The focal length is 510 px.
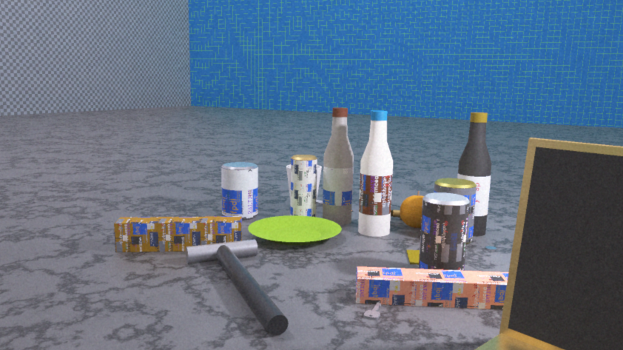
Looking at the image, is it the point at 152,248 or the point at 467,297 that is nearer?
the point at 467,297

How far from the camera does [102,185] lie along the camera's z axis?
1362mm

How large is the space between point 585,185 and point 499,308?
0.726 feet

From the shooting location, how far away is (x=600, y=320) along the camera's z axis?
1.622 feet

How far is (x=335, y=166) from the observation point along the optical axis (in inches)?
39.72

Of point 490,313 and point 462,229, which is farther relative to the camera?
point 462,229

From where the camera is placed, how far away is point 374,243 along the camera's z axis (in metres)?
0.92

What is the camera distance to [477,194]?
953 mm

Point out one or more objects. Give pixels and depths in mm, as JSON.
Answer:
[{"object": "box", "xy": [174, 232], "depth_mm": 848}, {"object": "hammer", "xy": [242, 278], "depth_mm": 683}, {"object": "bottle", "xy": [376, 180], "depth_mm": 939}]

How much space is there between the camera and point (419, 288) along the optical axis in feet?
2.15

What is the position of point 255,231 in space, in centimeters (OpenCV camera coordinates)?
(-10.1, 10.2, 93.0)

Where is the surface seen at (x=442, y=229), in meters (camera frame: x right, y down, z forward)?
(0.185, 0.077, 0.719)

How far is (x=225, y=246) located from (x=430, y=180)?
0.86 meters

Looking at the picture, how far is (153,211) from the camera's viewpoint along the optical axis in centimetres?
110.9

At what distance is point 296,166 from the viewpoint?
1015mm

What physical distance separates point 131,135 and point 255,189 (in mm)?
1686

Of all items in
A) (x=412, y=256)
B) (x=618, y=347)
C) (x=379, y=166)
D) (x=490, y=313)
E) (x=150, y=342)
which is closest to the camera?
(x=618, y=347)

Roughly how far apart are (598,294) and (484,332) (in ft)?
0.47
